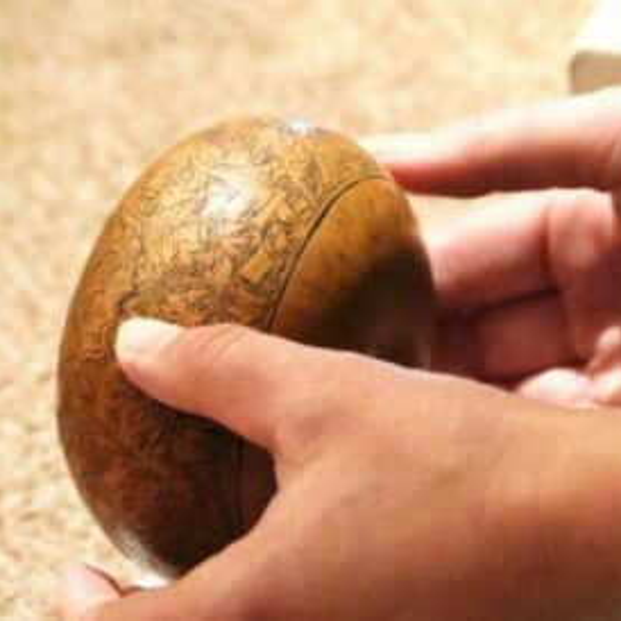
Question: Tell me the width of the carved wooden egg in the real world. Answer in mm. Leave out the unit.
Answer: 87

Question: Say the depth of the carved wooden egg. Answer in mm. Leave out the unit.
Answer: 716

